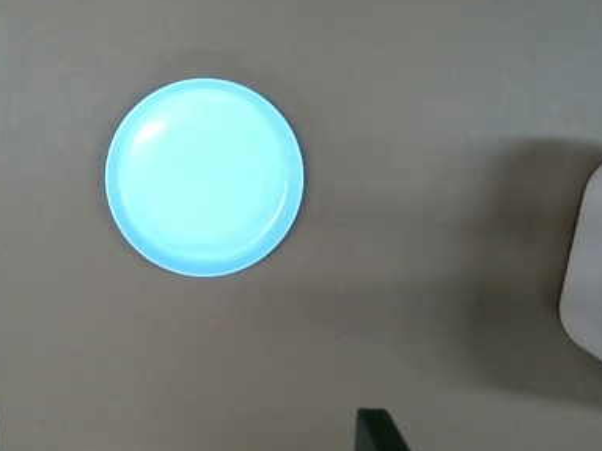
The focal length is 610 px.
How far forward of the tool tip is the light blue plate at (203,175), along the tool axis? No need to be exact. 43 cm ahead.
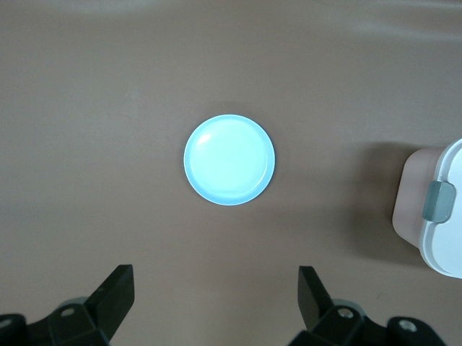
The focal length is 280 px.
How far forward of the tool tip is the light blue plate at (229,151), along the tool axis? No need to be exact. 43 cm ahead.
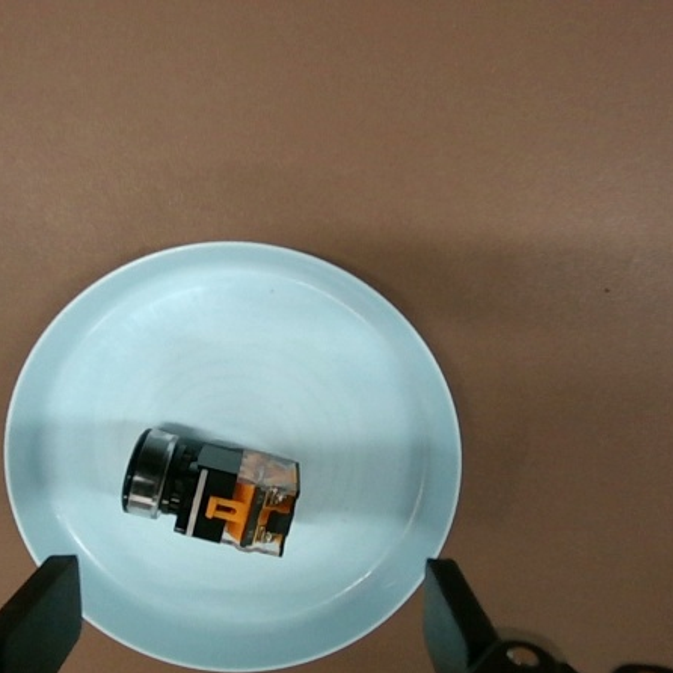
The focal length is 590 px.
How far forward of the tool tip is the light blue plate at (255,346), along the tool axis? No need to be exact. 8 cm ahead.
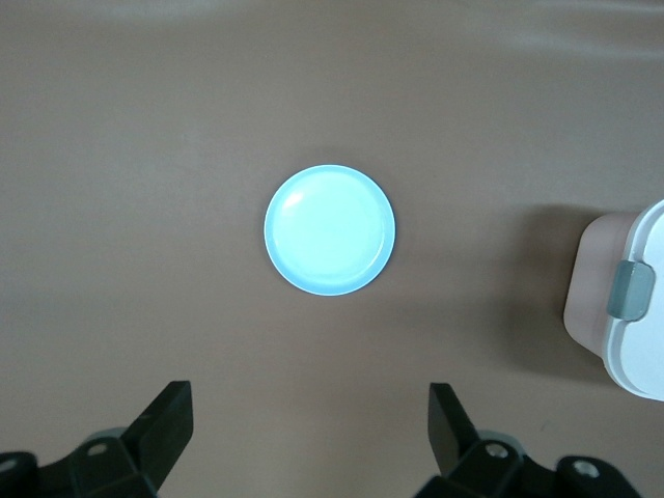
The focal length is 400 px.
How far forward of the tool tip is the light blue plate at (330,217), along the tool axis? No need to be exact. 43 cm ahead.
